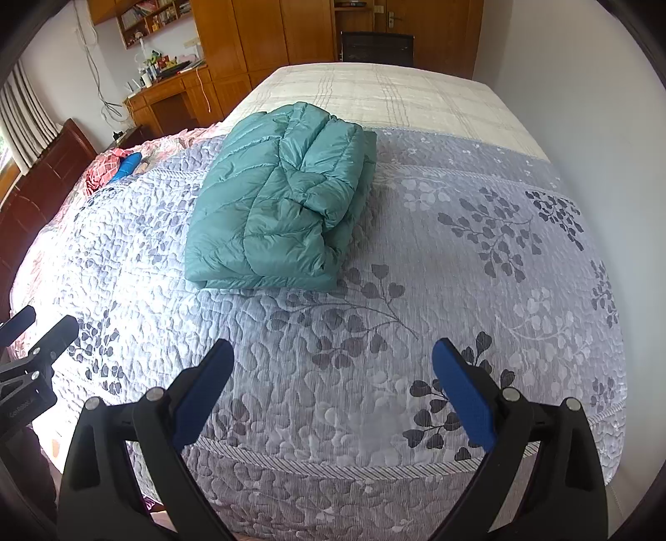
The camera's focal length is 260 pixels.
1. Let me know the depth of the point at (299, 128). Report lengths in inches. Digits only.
11.4
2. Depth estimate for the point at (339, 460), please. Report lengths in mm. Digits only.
213
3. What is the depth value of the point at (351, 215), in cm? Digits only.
28.0
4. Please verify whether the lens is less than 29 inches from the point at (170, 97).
Nope.
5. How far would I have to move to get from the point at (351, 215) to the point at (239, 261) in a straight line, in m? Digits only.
0.131
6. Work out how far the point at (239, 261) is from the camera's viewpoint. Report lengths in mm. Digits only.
242
